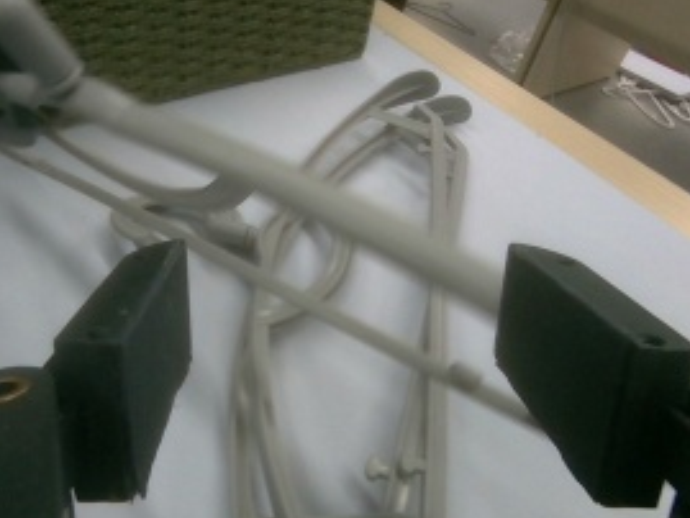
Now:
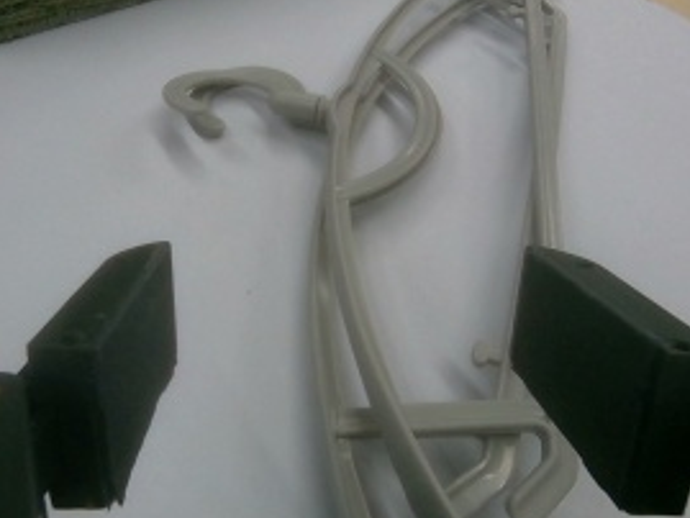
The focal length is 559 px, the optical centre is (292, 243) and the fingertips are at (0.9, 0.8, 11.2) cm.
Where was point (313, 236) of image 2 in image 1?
[236, 356]
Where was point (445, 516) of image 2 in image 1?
out of view
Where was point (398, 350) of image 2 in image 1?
[305, 462]
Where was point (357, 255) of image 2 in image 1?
[274, 374]
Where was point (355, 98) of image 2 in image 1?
[282, 223]
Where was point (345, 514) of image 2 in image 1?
out of view
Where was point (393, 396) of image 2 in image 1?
[294, 509]
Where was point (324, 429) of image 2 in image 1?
out of view
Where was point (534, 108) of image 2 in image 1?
[433, 237]
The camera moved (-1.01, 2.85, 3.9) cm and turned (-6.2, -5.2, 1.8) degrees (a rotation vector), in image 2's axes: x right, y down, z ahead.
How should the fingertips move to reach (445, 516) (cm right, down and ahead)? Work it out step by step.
Same point in image 1: out of view, so can't triangulate
Depth ~ 16.4 cm
Right of the camera = (x - centre x) * depth / focal length = (445 - 292) * 16.4 / 559 = 4.5 cm
Down from the camera = (y - centre y) * depth / focal length = (516 - 243) * 16.4 / 559 = 8.0 cm
From the fingertips = (right, down, depth) - fingertips = (4.5, 8.0, 16.4) - (0.9, 0.8, 11.2) = (3.6, 7.2, 5.2) cm
Is that point where the fingertips would close? no
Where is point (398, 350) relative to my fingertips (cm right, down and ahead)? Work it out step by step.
Same point in image 1: (305, 462)
Lens distortion: small
Corrected for the turn = (305, 462) rotated by (6.2, 5.2, -1.8) degrees = (360, 395)
Shift in y = 395 - 350 = 45 px
Pixels from centre = 395 - 243 = 152 px
Depth = (focal length * move down - pixels from centre * move ahead) / shift = (559 * 2.85 - 152 * 3.9) / 45 = (1593.15 - 592.8) / 45 = 1000.35 / 45 = 22.2 cm
Right of the camera = (x - centre x) * depth / focal length = (398 - 292) * 22.2 / 559 = 4.2 cm
Down from the camera = (y - centre y) * depth / focal length = (350 - 243) * 22.2 / 559 = 4.2 cm
From the fingertips = (right, down, depth) - fingertips = (4.2, 4.2, 22.2) - (0.9, 0.8, 11.2) = (3.3, 3.4, 11.0) cm
Is that point where the fingertips would close? no
